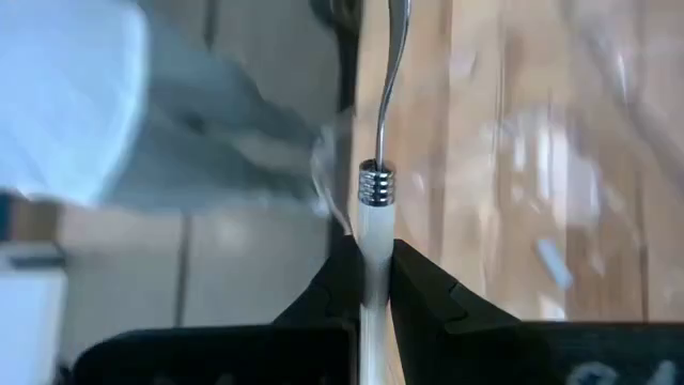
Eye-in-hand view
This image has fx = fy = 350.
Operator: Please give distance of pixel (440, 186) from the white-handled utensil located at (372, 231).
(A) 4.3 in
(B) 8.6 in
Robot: B
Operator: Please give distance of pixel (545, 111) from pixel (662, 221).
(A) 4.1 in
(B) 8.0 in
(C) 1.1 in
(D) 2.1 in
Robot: A
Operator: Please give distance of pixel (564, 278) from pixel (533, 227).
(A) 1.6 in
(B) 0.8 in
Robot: A
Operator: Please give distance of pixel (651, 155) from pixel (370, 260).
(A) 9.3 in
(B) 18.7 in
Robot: A
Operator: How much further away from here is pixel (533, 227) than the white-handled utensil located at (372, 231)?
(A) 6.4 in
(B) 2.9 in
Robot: A
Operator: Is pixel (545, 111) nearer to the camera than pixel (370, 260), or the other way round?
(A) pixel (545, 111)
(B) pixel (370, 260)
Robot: B
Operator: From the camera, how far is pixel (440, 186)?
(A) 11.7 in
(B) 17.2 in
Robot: A
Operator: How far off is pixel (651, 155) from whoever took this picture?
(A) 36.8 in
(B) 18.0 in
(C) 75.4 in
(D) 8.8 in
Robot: D
